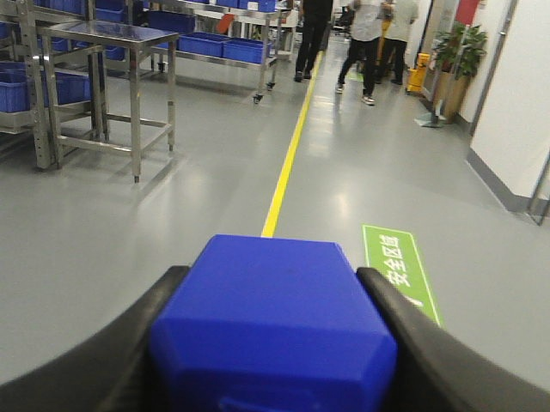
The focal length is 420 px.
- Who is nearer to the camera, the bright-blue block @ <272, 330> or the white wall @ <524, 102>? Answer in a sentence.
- Measured from the camera, the closer of the bright-blue block @ <272, 330> and the white wall @ <524, 102> is the bright-blue block.
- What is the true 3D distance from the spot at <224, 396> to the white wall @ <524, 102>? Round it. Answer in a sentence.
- A straight line from the spot at <224, 396> to the white wall @ <524, 102> would be 3.3m long.
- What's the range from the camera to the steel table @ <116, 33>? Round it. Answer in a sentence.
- From the lens, the steel table @ <116, 33> is about 2.3m away.
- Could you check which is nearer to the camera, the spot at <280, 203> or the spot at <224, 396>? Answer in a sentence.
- Between the spot at <280, 203> and the spot at <224, 396>, the lens is nearest to the spot at <224, 396>.
